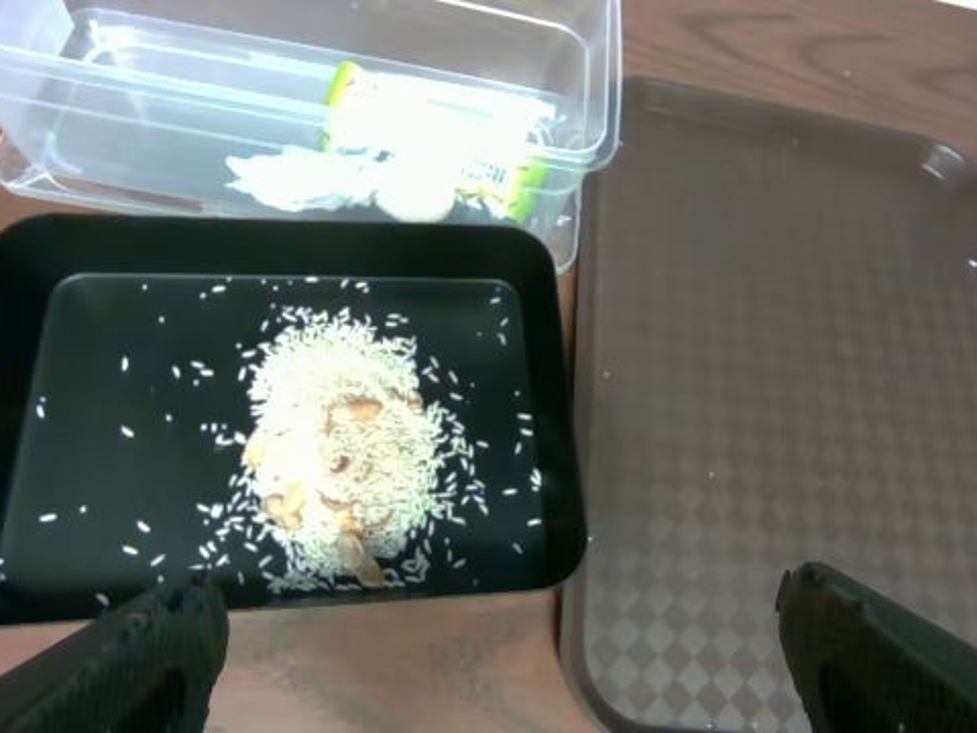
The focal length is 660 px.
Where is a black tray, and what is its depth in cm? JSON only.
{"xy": [96, 296], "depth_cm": 34.3}
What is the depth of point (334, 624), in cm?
30.4
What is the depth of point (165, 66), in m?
0.41
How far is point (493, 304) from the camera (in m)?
0.38
